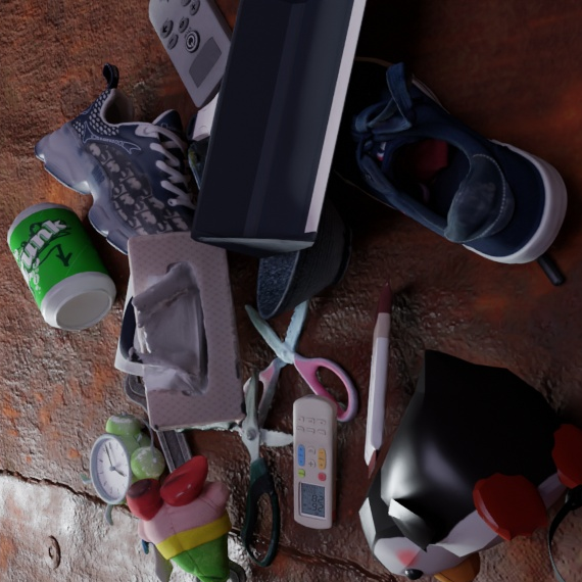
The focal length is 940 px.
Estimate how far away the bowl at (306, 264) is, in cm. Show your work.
Edges: (255, 306), (347, 227)
Actual span parallel to the image plane ~ 10.4 cm
Span in the image = sqrt((347 - 255)**2 + (306 - 227)**2) = 121 px
Distance = focal length * actual span / span in the image = 940 * 10.4 / 121 = 80.8 cm
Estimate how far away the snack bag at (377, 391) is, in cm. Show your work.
Edges: (384, 289), (372, 469)
Actual span parallel to the image plane ~ 14.6 cm
Span in the image = sqrt((384 - 372)**2 + (469 - 289)**2) = 180 px
Distance = focal length * actual span / span in the image = 940 * 14.6 / 180 = 76.2 cm
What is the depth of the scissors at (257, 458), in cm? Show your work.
Edges: (252, 375), (268, 565)
Actual span parallel to the image plane ~ 19.0 cm
Span in the image = sqrt((268 - 252)**2 + (565 - 375)**2) = 191 px
Distance = focal length * actual span / span in the image = 940 * 19.0 / 191 = 93.5 cm
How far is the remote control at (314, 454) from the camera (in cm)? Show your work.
Edges: (314, 395), (314, 528)
Actual span parallel to the image plane ~ 12.0 cm
Span in the image = 528 - 395 = 133 px
Distance = focal length * actual span / span in the image = 940 * 12.0 / 133 = 84.8 cm
